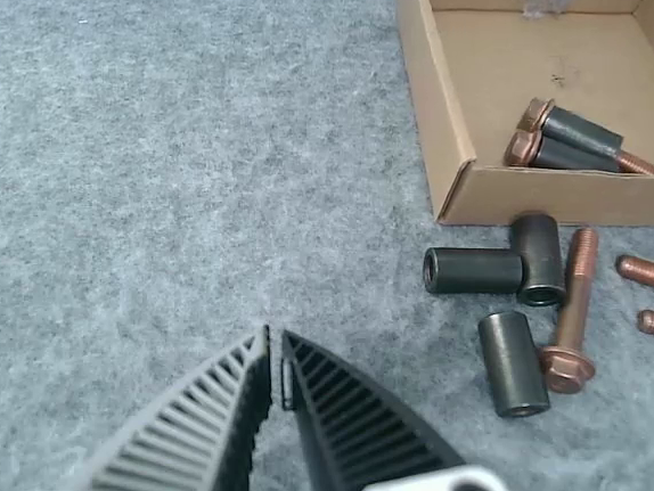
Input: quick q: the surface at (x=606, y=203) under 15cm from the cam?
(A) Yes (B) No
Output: B
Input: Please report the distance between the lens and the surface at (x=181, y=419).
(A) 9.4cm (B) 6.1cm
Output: A
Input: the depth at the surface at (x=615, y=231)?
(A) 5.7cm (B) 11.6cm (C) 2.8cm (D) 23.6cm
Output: D
